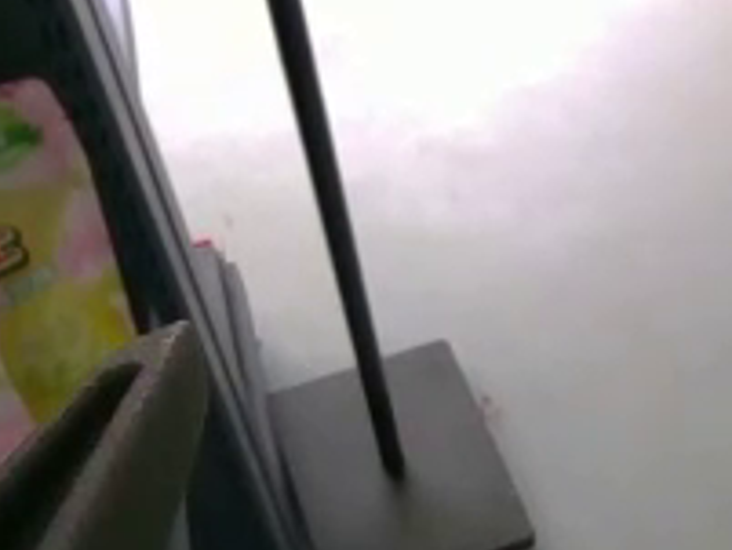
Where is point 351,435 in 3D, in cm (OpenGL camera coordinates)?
(-1.0, -17.6, -131.7)

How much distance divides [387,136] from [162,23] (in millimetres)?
430

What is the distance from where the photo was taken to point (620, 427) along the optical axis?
1325 millimetres

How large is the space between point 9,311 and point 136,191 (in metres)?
0.14

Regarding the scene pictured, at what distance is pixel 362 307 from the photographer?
3.622 ft

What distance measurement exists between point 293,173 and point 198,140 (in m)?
0.16

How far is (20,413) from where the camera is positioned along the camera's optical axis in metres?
0.58

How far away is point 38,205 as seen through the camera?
659 mm

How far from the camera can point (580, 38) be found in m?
1.81

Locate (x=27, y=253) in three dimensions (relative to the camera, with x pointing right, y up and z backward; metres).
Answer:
(-0.169, 0.008, -0.667)

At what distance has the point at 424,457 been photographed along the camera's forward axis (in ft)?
4.22

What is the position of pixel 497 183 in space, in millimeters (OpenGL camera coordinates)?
(182, 118, -1627)

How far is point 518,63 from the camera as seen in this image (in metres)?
1.79

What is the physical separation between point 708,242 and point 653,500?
40.3 cm

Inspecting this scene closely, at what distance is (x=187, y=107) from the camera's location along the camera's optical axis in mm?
1813

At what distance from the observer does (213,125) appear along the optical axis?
1.78 m
